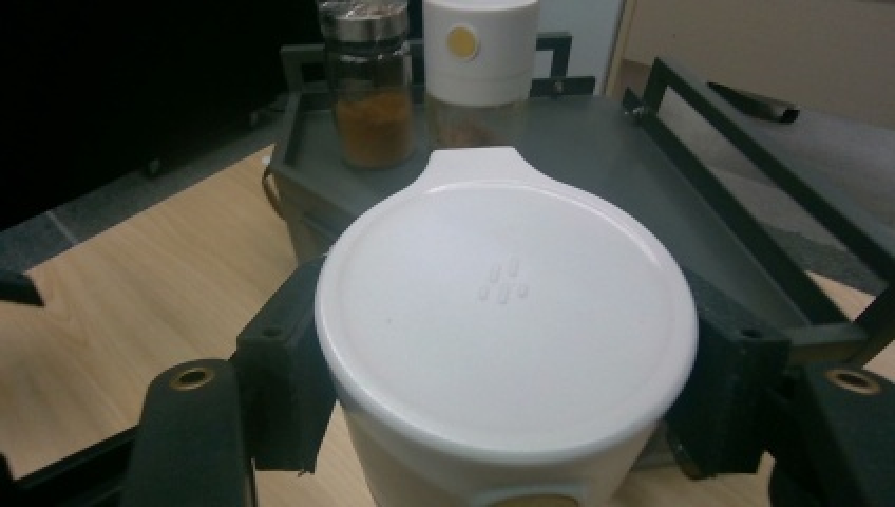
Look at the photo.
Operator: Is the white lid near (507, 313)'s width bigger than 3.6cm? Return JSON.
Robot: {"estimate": true}
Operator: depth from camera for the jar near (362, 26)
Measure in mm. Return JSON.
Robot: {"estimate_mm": 264}
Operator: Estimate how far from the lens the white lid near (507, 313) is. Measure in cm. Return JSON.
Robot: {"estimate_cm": 7}
